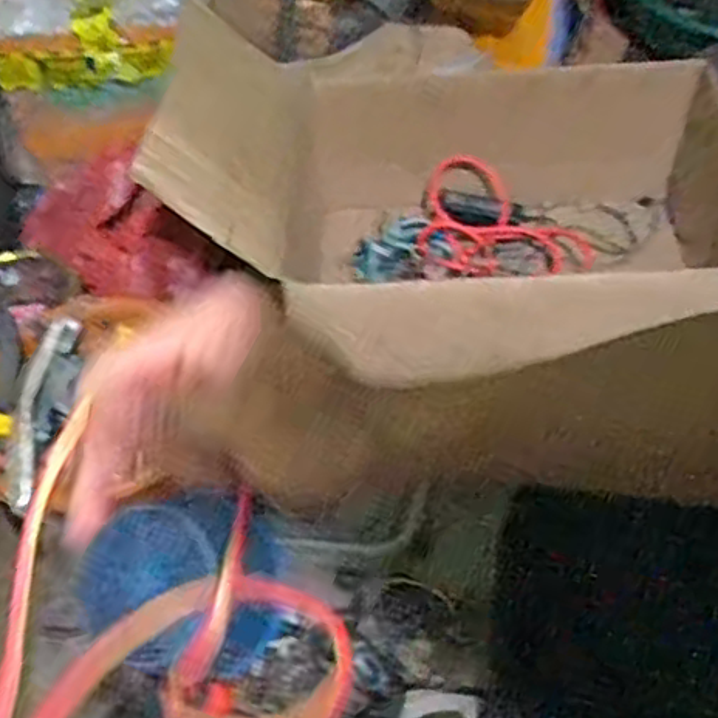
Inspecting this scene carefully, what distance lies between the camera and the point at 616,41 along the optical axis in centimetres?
129.6

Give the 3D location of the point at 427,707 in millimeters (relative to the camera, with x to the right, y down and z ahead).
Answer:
(61, 310, 785)

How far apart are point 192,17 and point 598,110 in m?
0.533

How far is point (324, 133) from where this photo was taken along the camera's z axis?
3.961ft

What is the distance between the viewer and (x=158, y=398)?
27.8 cm

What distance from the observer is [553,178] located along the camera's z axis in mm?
1364

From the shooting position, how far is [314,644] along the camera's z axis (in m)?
0.849

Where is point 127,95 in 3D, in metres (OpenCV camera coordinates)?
(-0.272, -0.309, 1.052)

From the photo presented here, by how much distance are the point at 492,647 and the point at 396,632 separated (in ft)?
0.303

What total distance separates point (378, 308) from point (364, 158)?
0.457m

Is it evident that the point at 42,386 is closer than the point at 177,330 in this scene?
No

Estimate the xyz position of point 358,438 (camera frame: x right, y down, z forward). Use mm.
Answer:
(0, 27, 301)

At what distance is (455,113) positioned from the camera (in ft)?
3.984

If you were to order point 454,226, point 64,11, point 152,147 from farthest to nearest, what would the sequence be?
point 454,226 → point 64,11 → point 152,147

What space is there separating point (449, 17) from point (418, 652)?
948 millimetres

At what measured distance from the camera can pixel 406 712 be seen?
0.780 m

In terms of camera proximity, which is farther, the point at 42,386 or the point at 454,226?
the point at 454,226

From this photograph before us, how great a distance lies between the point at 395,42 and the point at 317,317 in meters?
0.631

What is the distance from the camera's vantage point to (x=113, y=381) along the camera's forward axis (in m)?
0.275

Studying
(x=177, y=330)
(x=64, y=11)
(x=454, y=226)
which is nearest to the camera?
(x=177, y=330)

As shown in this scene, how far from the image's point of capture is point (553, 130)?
124.0 centimetres

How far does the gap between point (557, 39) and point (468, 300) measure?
0.618 m
